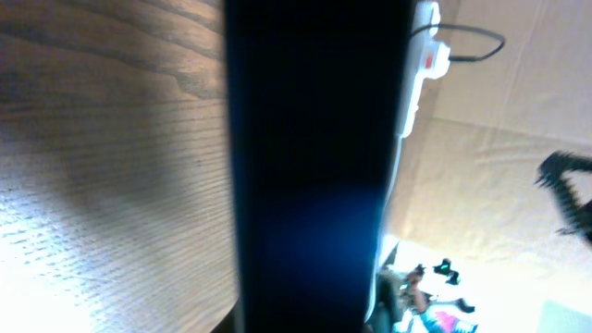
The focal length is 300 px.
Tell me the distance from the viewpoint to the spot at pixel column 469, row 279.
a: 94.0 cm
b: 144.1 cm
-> a
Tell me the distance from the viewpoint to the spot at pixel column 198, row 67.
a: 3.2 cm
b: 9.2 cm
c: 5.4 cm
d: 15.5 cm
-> d
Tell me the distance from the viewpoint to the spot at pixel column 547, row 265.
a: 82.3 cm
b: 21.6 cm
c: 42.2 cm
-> a
